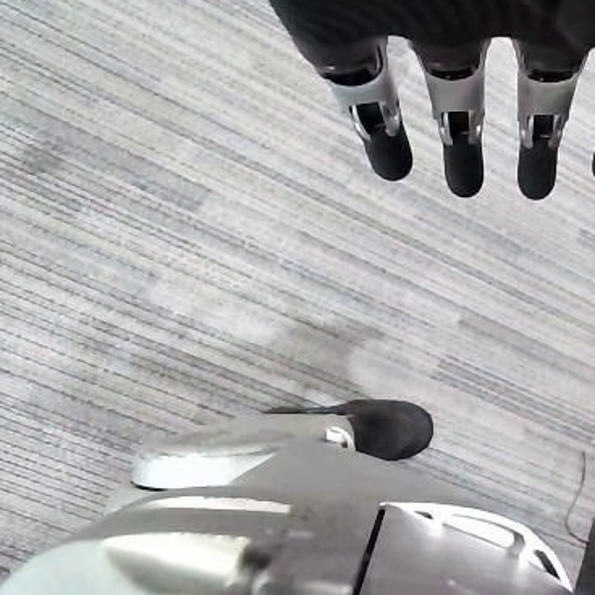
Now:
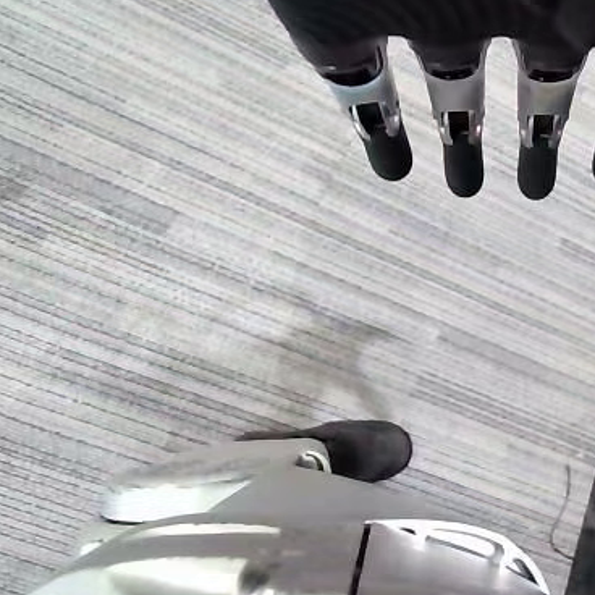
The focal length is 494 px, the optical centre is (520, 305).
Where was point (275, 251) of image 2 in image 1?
[303, 232]
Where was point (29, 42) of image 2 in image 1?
[67, 19]
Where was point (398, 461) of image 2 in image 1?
[419, 441]
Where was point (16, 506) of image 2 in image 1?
[47, 473]
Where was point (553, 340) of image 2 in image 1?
[571, 328]
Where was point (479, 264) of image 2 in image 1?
[500, 251]
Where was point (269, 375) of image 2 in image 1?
[295, 353]
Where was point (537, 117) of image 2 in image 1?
on the gripper
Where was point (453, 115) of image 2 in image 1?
on the gripper
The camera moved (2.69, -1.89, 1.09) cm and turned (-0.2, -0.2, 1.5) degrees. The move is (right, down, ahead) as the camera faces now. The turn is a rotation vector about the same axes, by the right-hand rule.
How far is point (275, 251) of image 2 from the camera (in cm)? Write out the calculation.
Same point in image 1: (303, 232)
Lens distortion: small
Without the rotation = (303, 232) rotated by (0.2, 0.2, -1.5) degrees = (303, 236)
Parallax in x = 303 - 275 = 28 px
Pixels from centre = 303 - 520 = -217 px
Depth = (focal length * move right - pixels from centre * move ahead) / parallax = (494 * 2.69 - (-217) * 1.09) / 28 = (1328.86 - (-236.53)) / 28 = 1565.39 / 28 = 55.9 cm
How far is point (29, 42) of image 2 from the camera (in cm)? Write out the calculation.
Same point in image 1: (67, 19)
Lens distortion: too large to triangulate
Depth by eye ≈ 52.1 cm
